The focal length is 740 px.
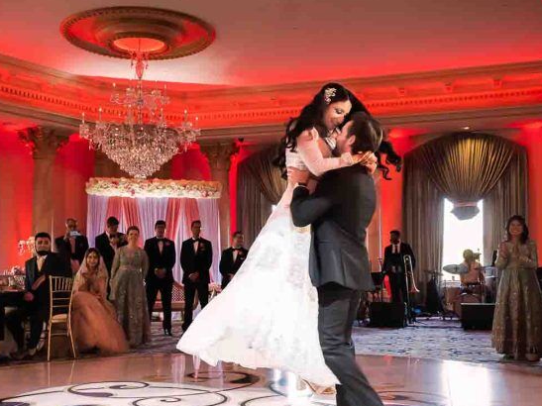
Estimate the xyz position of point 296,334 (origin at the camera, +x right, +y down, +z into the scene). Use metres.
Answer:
(0.11, 0.58, 3.29)

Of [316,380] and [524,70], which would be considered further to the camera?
[524,70]

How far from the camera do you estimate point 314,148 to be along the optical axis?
10.7ft

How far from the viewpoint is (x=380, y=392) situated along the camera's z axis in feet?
15.8

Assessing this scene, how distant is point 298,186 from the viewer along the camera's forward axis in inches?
131

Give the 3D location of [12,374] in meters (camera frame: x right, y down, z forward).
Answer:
(-2.01, 1.34, 5.65)

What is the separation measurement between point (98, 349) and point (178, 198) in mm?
6144

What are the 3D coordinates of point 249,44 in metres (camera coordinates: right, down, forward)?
(-0.29, -2.07, 9.73)

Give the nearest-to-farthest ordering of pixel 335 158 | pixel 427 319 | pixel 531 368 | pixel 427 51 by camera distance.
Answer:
pixel 335 158 → pixel 531 368 → pixel 427 51 → pixel 427 319

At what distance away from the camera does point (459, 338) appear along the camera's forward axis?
924 cm

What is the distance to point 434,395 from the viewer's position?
4697 millimetres

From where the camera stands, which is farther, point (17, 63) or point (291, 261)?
point (17, 63)

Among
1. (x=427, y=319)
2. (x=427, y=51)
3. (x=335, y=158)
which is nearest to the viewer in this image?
(x=335, y=158)

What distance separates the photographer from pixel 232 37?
30.8 ft

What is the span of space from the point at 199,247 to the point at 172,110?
352 cm

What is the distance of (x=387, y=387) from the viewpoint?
5.04 meters

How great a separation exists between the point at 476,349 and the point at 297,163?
17.1ft

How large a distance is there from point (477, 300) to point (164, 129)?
594cm

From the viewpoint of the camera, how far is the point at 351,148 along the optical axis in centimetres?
327

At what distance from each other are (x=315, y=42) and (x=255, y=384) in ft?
19.2

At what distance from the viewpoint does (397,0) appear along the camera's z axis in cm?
827

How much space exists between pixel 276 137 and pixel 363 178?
32.7 ft

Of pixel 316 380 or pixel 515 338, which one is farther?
pixel 515 338
